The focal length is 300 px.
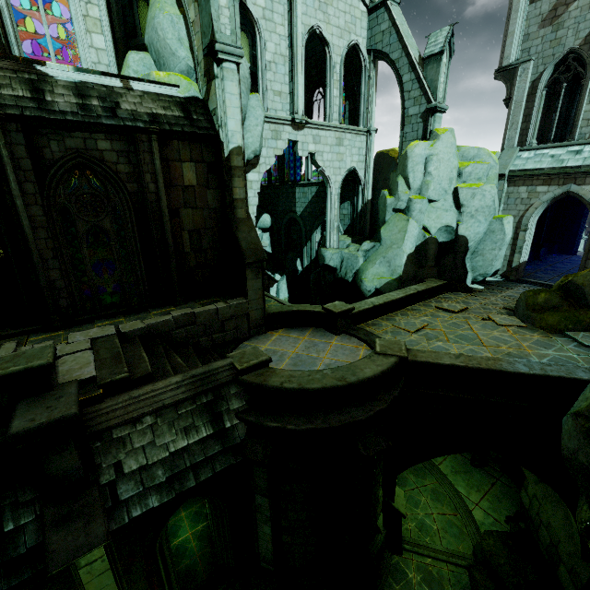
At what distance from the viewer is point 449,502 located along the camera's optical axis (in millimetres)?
13055

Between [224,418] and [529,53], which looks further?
[529,53]

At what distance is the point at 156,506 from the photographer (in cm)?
601

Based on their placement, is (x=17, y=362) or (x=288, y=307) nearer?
(x=17, y=362)

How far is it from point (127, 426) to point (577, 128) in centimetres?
2291

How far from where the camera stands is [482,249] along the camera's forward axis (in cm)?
1647

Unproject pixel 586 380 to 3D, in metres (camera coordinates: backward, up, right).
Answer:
(-7.45, -2.15, 7.37)

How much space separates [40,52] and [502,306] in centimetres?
3395

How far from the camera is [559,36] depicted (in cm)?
1499

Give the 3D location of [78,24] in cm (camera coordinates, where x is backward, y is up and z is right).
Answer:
(-1050, 963, -769)

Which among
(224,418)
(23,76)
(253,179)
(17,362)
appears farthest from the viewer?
(253,179)

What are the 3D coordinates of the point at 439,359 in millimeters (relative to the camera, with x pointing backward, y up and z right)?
(-8461, -1838, 4138)

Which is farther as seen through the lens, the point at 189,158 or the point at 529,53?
the point at 529,53

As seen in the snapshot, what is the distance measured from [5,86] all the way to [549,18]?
23615 mm

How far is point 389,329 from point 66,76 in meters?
13.5

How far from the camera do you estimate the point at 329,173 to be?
59.7ft

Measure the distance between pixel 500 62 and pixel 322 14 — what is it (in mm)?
10585

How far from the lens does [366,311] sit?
40.6 feet

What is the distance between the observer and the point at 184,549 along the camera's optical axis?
948 centimetres

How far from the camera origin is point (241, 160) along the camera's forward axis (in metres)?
10.4

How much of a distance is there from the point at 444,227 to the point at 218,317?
13114 millimetres

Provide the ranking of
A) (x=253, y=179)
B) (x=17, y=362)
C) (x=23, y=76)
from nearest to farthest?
1. (x=17, y=362)
2. (x=23, y=76)
3. (x=253, y=179)

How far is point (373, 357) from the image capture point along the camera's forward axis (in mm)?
8391
